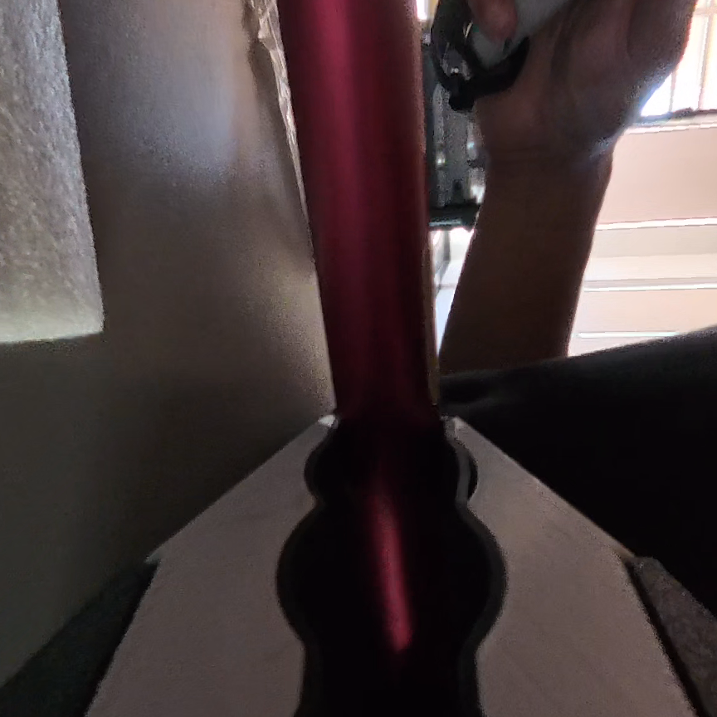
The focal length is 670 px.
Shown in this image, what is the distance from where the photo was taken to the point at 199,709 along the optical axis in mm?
67

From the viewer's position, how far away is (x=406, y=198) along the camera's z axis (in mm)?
117

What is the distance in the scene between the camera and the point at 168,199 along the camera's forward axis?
0.693 ft

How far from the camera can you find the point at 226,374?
24.3cm

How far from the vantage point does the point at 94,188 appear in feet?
0.582

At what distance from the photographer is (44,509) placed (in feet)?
0.489
